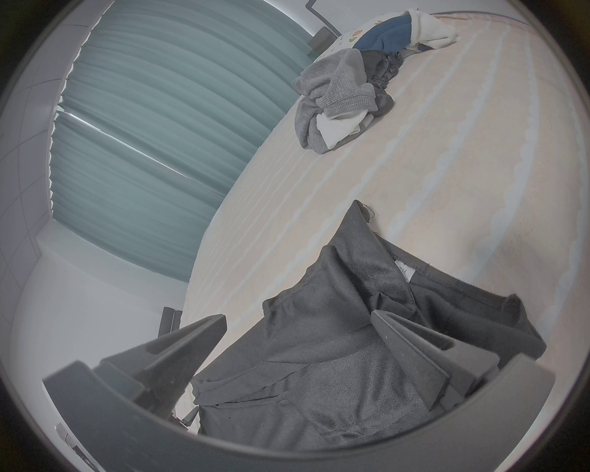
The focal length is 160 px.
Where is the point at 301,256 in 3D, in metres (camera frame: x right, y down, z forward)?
(0.010, 0.029, 0.231)

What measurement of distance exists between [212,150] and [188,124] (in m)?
0.311

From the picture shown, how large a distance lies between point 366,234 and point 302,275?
10.4 cm

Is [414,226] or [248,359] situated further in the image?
[248,359]

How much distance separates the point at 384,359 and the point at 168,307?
8.524ft

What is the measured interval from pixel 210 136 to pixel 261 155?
28.23 inches

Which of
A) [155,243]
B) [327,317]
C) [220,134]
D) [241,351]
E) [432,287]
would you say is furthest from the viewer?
[155,243]

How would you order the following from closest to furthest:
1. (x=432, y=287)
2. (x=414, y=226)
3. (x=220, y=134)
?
1. (x=432, y=287)
2. (x=414, y=226)
3. (x=220, y=134)

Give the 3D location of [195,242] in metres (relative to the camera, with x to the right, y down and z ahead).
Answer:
(-1.205, 0.078, 1.744)

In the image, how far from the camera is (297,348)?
0.162 meters

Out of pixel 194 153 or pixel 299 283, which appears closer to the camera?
pixel 299 283

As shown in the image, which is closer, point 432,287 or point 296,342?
point 432,287

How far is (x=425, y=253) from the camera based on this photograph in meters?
0.112

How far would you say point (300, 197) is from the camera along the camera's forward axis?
0.300 metres

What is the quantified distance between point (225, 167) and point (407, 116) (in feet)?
4.810

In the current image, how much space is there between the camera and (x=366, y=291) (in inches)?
5.26

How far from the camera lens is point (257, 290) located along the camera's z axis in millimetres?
282

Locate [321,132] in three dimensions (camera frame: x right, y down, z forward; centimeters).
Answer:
(5.2, -20.0, 27.3)

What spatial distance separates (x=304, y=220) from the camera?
0.859 feet

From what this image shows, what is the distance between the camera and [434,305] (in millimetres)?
88

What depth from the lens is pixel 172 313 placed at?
1720mm

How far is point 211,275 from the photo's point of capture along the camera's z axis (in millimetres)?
589

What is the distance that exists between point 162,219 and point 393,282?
2033 millimetres
